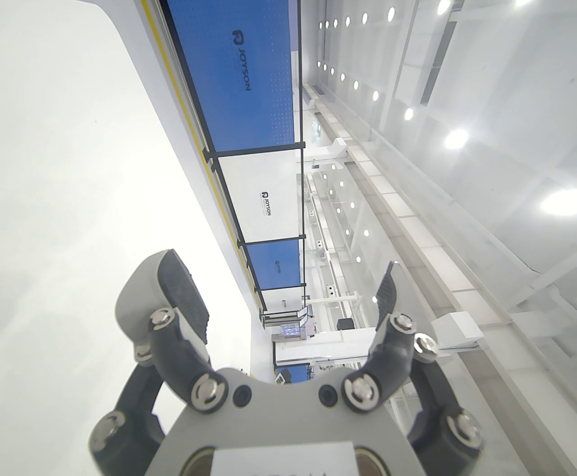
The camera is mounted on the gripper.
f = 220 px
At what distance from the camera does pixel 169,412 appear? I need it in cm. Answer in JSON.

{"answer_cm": 33.0}

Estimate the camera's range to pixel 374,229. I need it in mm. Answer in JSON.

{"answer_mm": 4627}

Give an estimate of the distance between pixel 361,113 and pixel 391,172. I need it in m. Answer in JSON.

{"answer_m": 1.831}

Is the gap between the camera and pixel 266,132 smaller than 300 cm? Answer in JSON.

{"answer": true}

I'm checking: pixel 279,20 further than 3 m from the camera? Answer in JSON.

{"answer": false}

